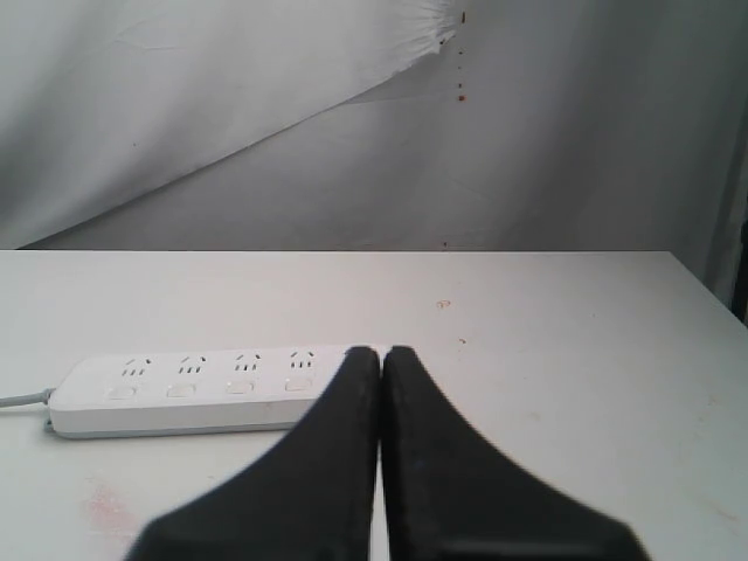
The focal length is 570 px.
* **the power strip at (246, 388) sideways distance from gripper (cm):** 9 left
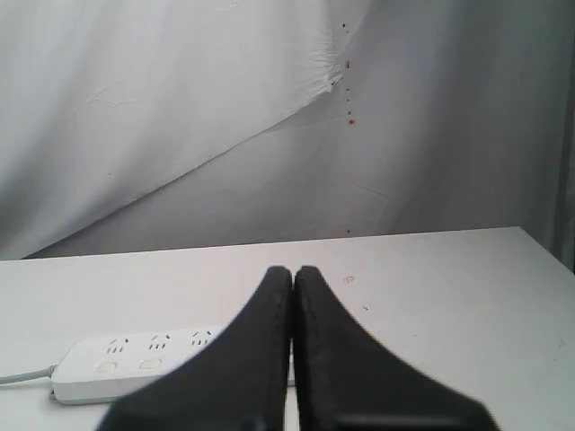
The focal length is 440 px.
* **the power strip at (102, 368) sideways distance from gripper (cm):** 17 left
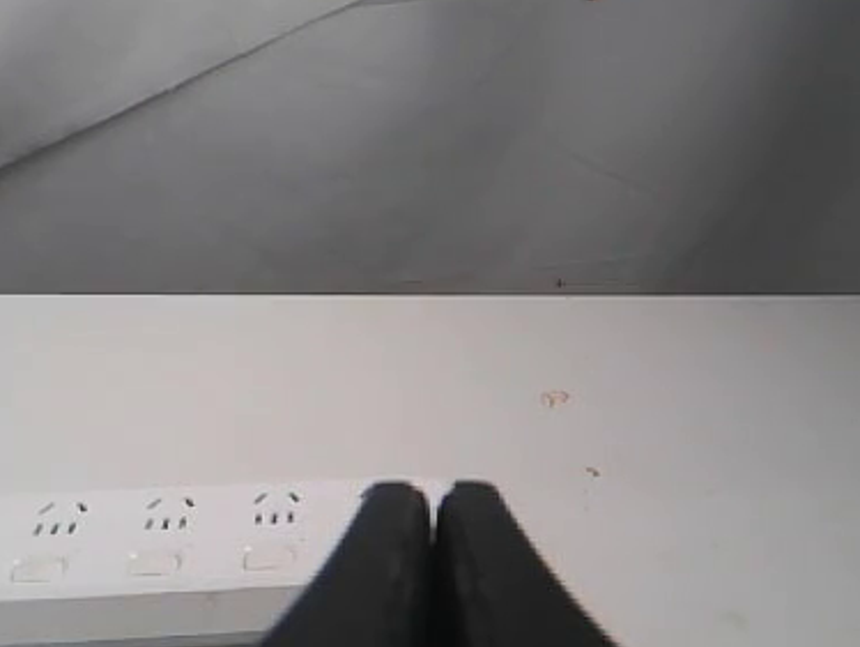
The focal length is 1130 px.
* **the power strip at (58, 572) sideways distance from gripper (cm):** 13 left
